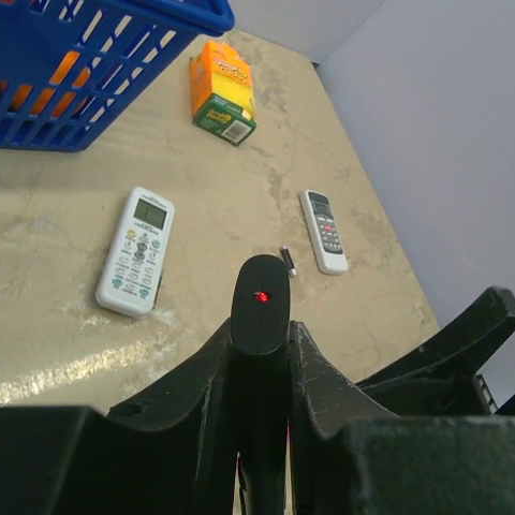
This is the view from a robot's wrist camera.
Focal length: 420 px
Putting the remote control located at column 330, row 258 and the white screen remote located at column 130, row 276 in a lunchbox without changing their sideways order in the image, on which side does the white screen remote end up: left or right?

left

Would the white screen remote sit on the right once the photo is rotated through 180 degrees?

yes

